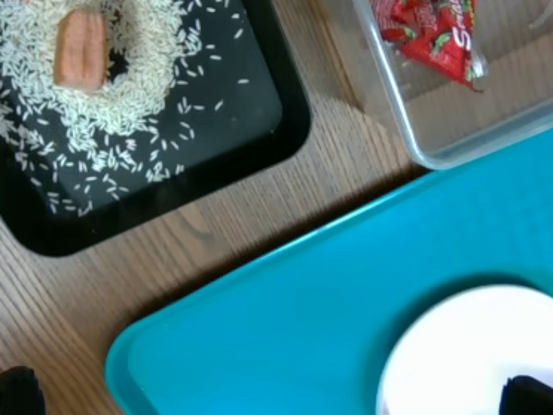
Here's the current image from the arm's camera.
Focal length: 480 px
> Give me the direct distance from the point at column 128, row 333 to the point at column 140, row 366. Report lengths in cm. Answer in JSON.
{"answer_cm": 3.6}
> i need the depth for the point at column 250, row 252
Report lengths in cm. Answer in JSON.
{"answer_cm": 34.5}
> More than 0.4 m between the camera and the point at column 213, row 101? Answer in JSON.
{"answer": false}
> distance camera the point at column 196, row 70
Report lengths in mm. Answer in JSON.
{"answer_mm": 296}
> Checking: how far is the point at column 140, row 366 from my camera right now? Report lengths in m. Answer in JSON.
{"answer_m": 0.358}
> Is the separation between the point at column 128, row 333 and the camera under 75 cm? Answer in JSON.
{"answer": true}
